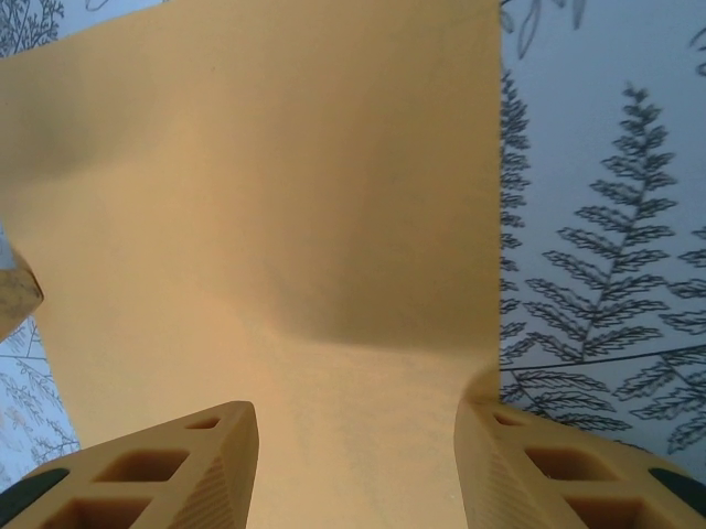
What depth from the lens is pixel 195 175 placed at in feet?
0.365

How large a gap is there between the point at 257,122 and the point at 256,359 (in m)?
0.064

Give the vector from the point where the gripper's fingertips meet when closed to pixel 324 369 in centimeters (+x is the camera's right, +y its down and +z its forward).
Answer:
(-0.8, -0.7, 1.6)

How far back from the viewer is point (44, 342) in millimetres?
192

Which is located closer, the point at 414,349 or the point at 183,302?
the point at 414,349

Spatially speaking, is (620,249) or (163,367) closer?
(620,249)

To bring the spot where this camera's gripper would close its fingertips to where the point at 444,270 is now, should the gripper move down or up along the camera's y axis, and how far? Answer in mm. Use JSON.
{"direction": "up", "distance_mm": 33}

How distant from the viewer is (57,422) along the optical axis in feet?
0.705

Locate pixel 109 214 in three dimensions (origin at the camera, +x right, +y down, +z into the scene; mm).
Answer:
(-77, -16, 136)

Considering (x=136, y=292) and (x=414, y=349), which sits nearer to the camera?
(x=414, y=349)

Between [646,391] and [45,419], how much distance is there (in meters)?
0.262

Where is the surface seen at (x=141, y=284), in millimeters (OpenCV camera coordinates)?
(-68, 7, 139)

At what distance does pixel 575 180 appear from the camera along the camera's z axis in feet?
0.227

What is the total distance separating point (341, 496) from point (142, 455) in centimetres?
6.9

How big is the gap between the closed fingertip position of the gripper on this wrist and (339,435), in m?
0.025

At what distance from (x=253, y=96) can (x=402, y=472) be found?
9.6 centimetres

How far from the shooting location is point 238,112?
3.87 inches

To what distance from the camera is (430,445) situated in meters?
0.100

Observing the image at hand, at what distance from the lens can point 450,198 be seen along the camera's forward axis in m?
0.080

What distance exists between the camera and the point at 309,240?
10.0 centimetres

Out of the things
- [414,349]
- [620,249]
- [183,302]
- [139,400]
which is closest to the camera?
[620,249]

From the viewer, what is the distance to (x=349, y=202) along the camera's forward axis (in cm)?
9.1

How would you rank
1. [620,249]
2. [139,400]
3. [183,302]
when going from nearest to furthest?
[620,249], [183,302], [139,400]

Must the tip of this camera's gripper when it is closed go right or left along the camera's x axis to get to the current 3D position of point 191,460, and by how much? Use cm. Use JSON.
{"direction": "left", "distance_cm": 2.6}

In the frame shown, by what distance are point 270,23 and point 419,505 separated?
116 millimetres

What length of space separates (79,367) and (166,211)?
0.345ft

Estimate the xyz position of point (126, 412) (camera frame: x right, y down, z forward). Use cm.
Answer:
(-9.1, 6.0, 17.3)
